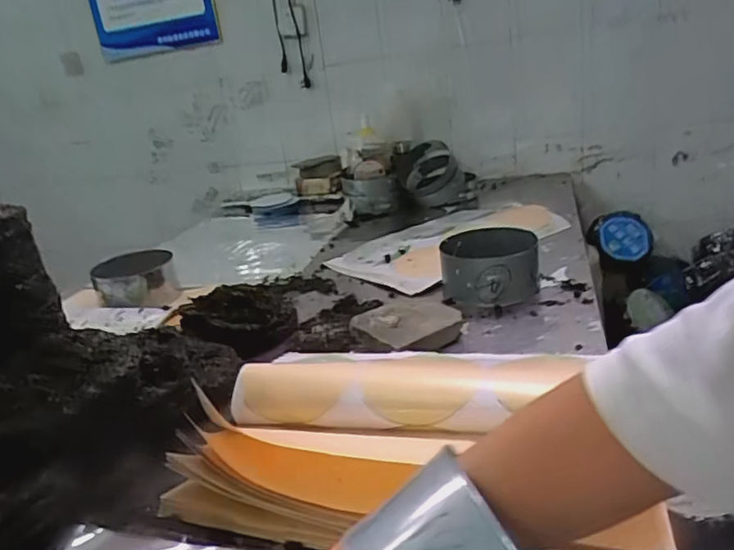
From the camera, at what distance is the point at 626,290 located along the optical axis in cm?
175.1

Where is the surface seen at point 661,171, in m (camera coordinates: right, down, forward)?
(0.870, -0.306, 1.769)

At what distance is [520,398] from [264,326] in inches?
18.82

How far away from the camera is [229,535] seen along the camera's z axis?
623mm

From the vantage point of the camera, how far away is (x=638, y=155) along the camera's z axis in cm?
175.1

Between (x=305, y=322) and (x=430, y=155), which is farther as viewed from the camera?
(x=430, y=155)

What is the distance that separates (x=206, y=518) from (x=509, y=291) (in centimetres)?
63.4

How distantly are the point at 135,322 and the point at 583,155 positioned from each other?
137.7 cm

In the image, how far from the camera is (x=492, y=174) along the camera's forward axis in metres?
1.908

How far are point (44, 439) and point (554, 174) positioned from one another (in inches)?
63.23

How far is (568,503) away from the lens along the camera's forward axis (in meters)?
0.330

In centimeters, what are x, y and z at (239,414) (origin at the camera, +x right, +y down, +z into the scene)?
(-16.9, 18.6, 78.0)

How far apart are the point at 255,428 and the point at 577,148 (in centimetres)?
144.1

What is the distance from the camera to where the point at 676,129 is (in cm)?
169.8

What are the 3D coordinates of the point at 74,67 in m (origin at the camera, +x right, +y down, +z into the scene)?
(-1.087, -0.773, 2.171)

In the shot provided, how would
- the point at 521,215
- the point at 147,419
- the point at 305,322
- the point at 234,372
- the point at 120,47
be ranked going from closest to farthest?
the point at 147,419, the point at 234,372, the point at 305,322, the point at 521,215, the point at 120,47

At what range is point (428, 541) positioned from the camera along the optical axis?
12.93 inches

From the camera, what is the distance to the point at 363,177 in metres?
1.755

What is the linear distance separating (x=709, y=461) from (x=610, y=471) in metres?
0.052

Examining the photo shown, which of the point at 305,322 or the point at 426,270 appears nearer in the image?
the point at 305,322

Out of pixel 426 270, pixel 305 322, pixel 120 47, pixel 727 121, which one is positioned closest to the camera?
pixel 305 322

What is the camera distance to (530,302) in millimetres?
1039

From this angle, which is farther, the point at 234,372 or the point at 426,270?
the point at 426,270
